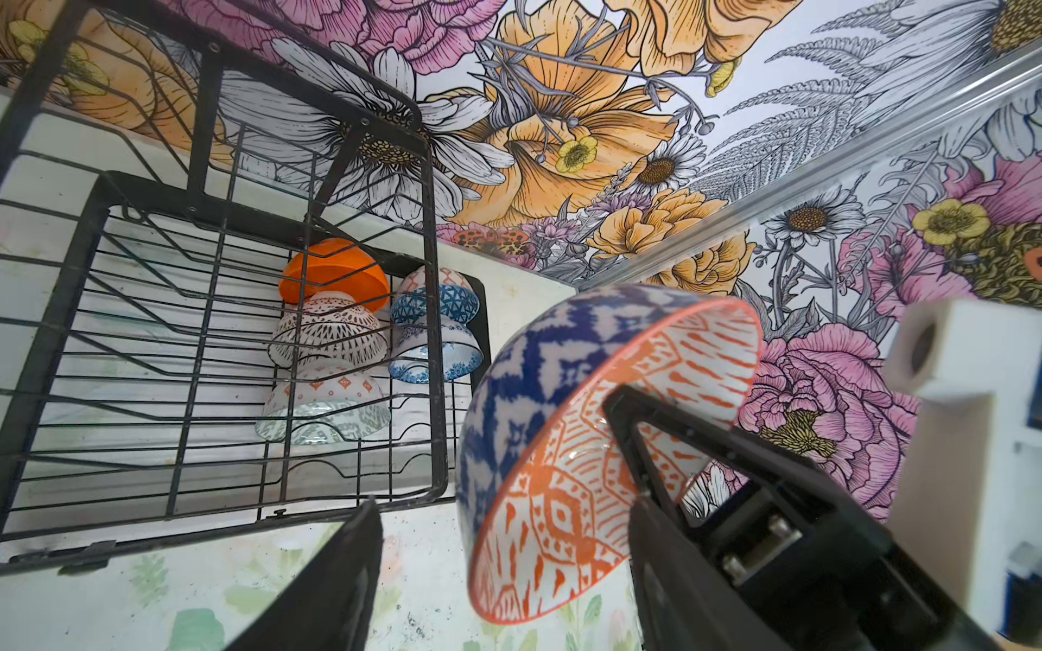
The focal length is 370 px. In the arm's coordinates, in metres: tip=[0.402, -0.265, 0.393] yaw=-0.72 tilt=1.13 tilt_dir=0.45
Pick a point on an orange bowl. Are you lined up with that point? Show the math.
Orange bowl: at (334, 261)
Where the gripper would land if lowered vertically: (478, 526)
Offset right in the image ≈ -0.005 m
Offset up in the image ≈ 0.230 m
Image right, in the arm's axes = (cos(yaw), sin(yaw)) = (cos(-0.72), sin(-0.72)) = (0.752, -0.659)
Image up, in the arm's axes = (-sin(yaw), cos(yaw)) = (0.659, 0.752)
Move = offset right × image right + offset up × image up = -0.005 × (0.752, -0.659) + 0.230 × (0.659, 0.752) = (0.148, 0.176) m
Target = tip + move = (0.402, -0.265) + (0.148, 0.176) = (0.550, -0.089) m
Length of the move = √(0.148² + 0.176²) = 0.230 m
Lined up (within 0.02 m)? 0.230 ≥ 0.02, so no
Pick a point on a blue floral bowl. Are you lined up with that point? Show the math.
Blue floral bowl: at (544, 484)
Where the gripper would land if lowered vertically: (478, 526)
Offset right in the image ≈ 0.055 m
Offset up in the image ≈ 0.016 m
Image right, in the arm's axes = (cos(yaw), sin(yaw)) = (cos(-0.72), sin(-0.72)) = (0.752, -0.659)
Image up, in the arm's axes = (-sin(yaw), cos(yaw)) = (0.659, 0.752)
Move = offset right × image right + offset up × image up = 0.055 × (0.752, -0.659) + 0.016 × (0.659, 0.752) = (0.052, -0.024) m
Target = tip + move = (0.402, -0.265) + (0.052, -0.024) = (0.454, -0.289) m
Length of the move = √(0.052² + (-0.024)²) = 0.057 m
Lined up (within 0.02 m)? 0.057 ≥ 0.02, so no
